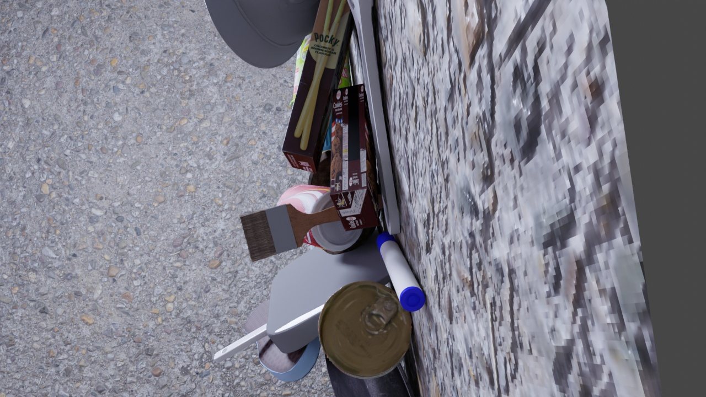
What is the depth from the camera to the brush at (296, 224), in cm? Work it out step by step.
Opposite edges: (245, 239), (372, 203)
Real span across the view: about 12.5 cm
Span in the image = sqrt((372 - 245)^2 + (239 - 203)^2) = 132 px
Focal length: about 510 px
Distance = focal length * real span / span in the image = 510 * 12.5 / 132 = 48.3 cm
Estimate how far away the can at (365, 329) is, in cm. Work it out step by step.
Opposite edges: (365, 281), (365, 379)
Real span across the view: about 9.3 cm
Span in the image = 379 - 281 = 98 px
Distance = focal length * real span / span in the image = 510 * 9.3 / 98 = 48.4 cm
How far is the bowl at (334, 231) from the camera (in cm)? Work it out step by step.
Opposite edges: (310, 175), (354, 249)
Real span across the view: about 10.2 cm
Span in the image = sqrt((354 - 310)^2 + (249 - 175)^2) = 86 px
Distance = focal length * real span / span in the image = 510 * 10.2 / 86 = 60.5 cm
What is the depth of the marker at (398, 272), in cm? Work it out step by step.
Opposite edges: (379, 234), (418, 310)
Real span across the view: about 7.4 cm
Span in the image = sqrt((418 - 379)^2 + (310 - 234)^2) = 85 px
Distance = focal length * real span / span in the image = 510 * 7.4 / 85 = 44.4 cm
